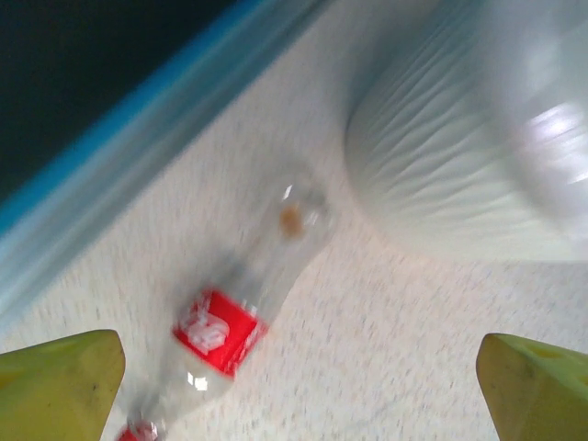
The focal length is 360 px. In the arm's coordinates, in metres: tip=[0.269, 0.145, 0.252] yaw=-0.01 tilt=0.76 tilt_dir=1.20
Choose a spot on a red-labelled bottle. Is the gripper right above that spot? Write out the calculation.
Red-labelled bottle: pixel (215, 334)
Where the gripper would land: (221, 320)
Gap right in the image ≈ -0.004 m
Gap up in the image ≈ -0.010 m
Image right, in the arm's axes = (cos(yaw), sin(yaw)) = (cos(-0.01), sin(-0.01)) = (1.000, -0.010)
Image up, in the arm's axes = (-sin(yaw), cos(yaw)) = (0.010, 1.000)
Move = gap right * image right + gap up * image up = -0.004 * (1.000, -0.010) + (-0.010) * (0.010, 1.000) = (-0.004, -0.010) m
Goal = tip + move = (0.269, 0.145) + (-0.004, -0.010) = (0.265, 0.135) m
Distance to move = sqrt((-0.004)^2 + (-0.010)^2) = 0.011 m
Lined up (within 0.02 m)? 0.011 < 0.02, so yes
